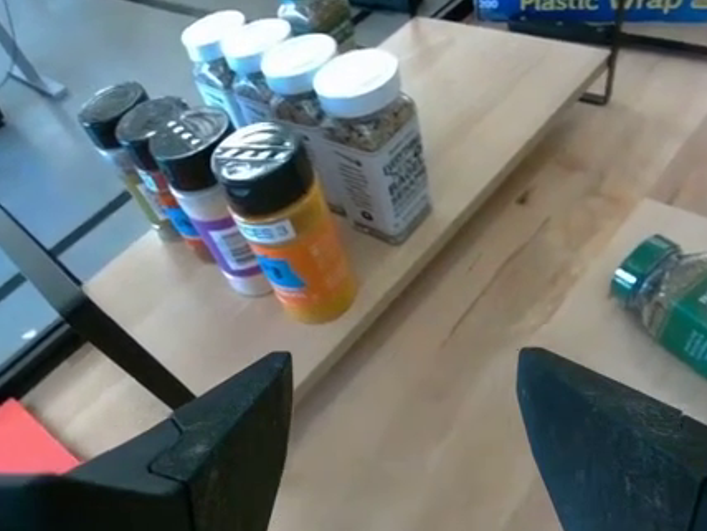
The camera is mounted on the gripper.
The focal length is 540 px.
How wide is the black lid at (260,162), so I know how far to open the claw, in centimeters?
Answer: 3.8 cm.
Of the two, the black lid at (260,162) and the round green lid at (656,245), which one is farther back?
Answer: The round green lid.
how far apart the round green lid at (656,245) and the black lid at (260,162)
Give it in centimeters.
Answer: 22.2 cm.
